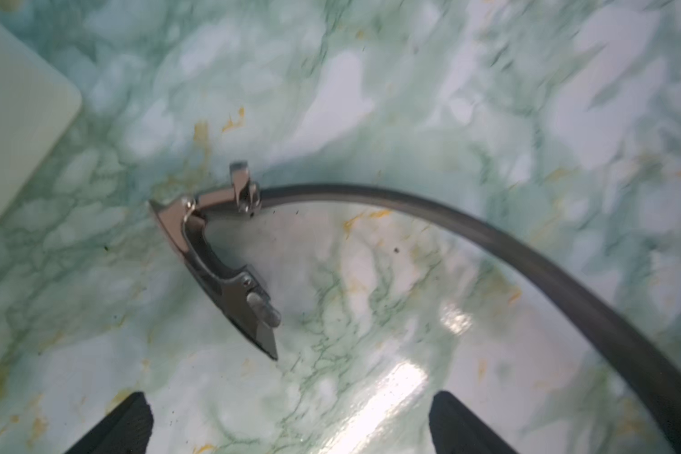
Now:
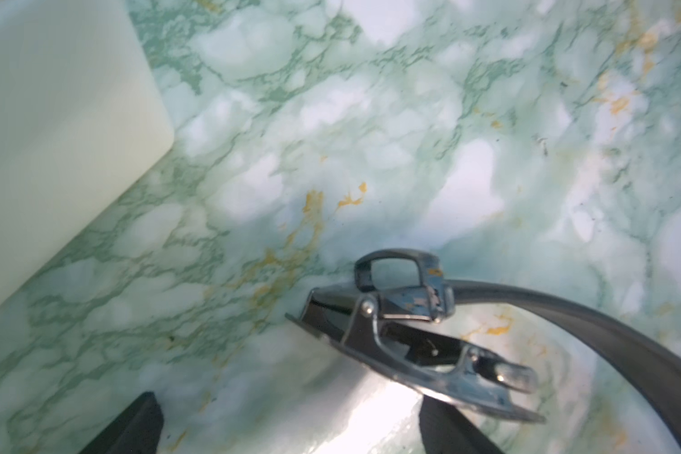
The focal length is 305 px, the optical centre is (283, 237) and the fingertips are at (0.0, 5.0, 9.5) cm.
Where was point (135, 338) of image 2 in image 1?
[80, 250]
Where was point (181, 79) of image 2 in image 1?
[81, 53]
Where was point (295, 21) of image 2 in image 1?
out of view
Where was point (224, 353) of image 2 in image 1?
[147, 255]
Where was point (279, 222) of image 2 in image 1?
[174, 151]
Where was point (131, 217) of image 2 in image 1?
[62, 164]
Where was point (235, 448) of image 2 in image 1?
[165, 322]
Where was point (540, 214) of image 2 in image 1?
[414, 107]
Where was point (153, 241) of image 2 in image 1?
[81, 179]
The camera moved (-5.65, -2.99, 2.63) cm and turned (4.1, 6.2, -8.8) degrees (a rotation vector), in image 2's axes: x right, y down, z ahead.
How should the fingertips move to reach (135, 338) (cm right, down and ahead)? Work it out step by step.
Same point in image 1: (80, 250)
Lens distortion: small
Without the rotation = (80, 250) rotated by (-4.1, -6.2, 8.8) degrees = (27, 237)
Parallax in x = 27 - 135 = -108 px
Pixels from centre = 27 - 283 = -256 px
Depth = (focal length × move right - pixels from centre × move ahead) / parallax = (305 × (-5.65) - (-256) × 2.63) / (-108) = (-1723.25 - (-673.28)) / (-108) = -1049.97 / (-108) = 9.7 cm
Right of the camera ≈ -4.8 cm
Down from the camera ≈ 3.0 cm
From the fingertips = (right, down, depth) - fingertips = (-4.8, 3.0, 9.7) - (0.0, 5.0, 9.5) = (-4.8, -2.0, 0.2) cm
Between the fingers? maybe
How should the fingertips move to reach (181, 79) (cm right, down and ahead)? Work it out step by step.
Same point in image 1: (81, 53)
Lens distortion: small
Without the rotation = (81, 53) rotated by (-4.1, -6.2, 8.8) degrees = (72, 38)
Parallax in x = 72 - 181 = -109 px
Pixels from centre = 72 - 283 = -211 px
Depth = (focal length × move right - pixels from centre × move ahead) / parallax = (305 × (-5.65) - (-211) × 2.63) / (-109) = (-1723.25 - (-554.93)) / (-109) = -1168.32 / (-109) = 10.7 cm
Right of the camera ≈ -3.6 cm
Down from the camera ≈ -5.2 cm
From the fingertips = (right, down, depth) - fingertips = (-3.6, -5.2, 10.7) - (0.0, 5.0, 9.5) = (-3.6, -10.2, 1.2) cm
Between the fingers? no
